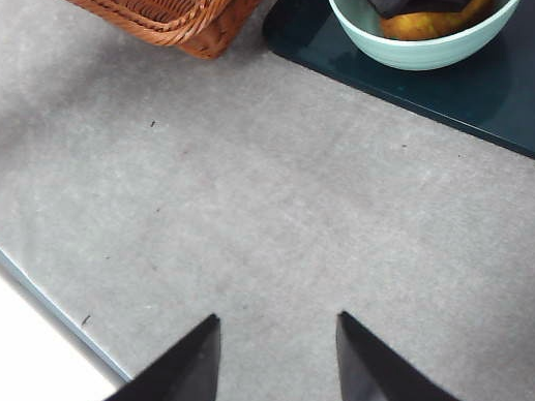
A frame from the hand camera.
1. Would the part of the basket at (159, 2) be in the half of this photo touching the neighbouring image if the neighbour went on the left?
yes
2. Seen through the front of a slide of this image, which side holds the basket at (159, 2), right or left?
left
